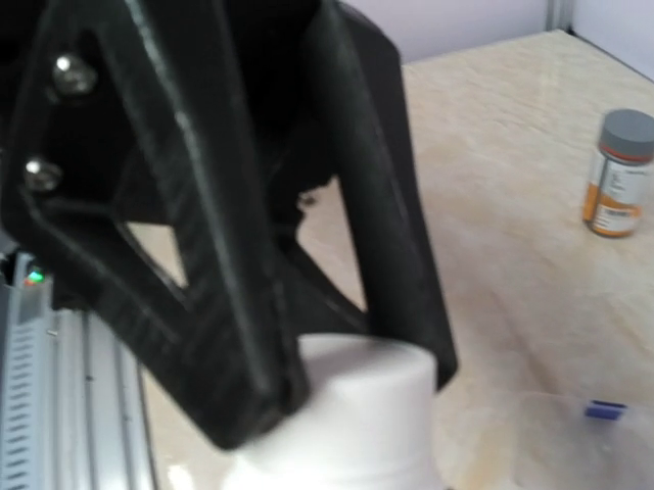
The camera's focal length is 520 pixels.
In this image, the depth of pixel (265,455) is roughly 2.4 in.
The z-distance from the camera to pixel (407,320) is 3.2 in.
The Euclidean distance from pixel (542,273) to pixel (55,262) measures 16.5 in.
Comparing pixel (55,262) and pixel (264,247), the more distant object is pixel (55,262).
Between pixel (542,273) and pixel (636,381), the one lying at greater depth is pixel (542,273).
